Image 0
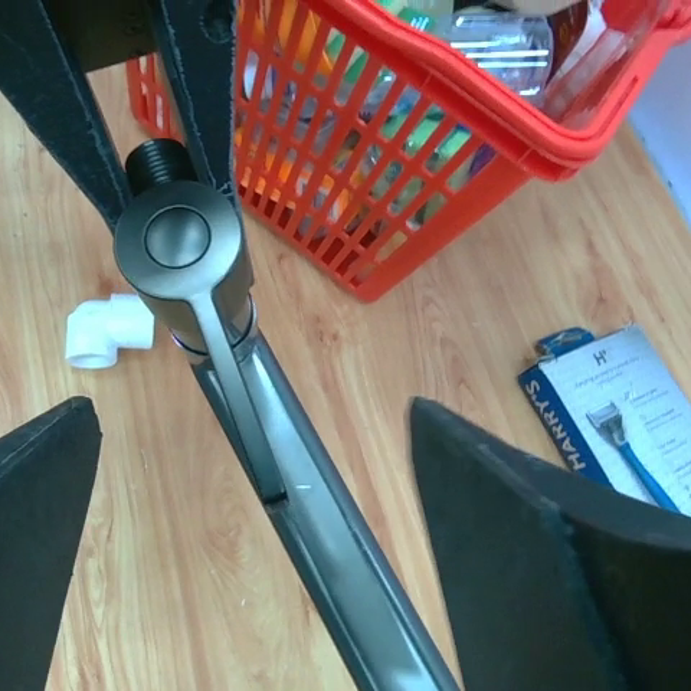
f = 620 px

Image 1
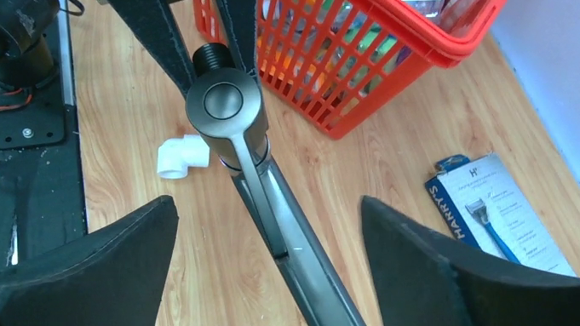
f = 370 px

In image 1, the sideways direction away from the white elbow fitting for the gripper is right.
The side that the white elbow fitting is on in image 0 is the left.
